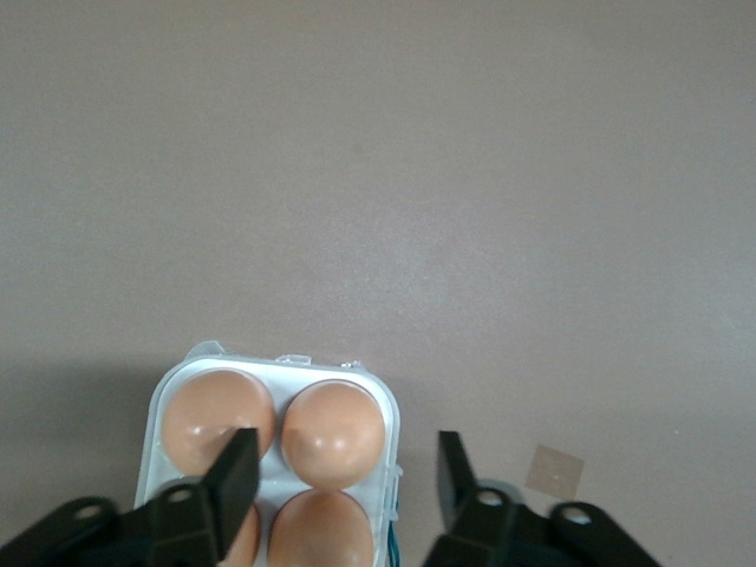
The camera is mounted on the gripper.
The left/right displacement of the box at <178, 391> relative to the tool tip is 6.8 cm left.
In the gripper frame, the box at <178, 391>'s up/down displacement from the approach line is 1.6 cm up.
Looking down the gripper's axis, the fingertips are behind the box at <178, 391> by 1.7 cm.
